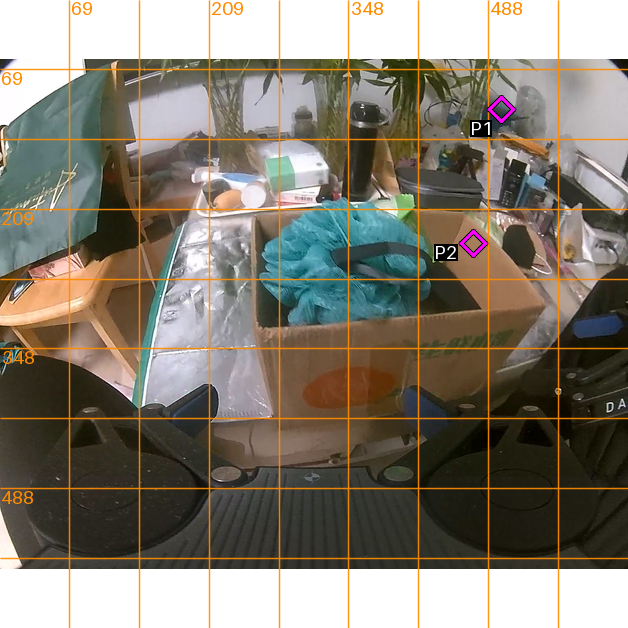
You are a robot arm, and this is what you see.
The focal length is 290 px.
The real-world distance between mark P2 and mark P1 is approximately 1.177m.
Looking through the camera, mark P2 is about 0.304m away.
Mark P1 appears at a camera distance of 0.817m.
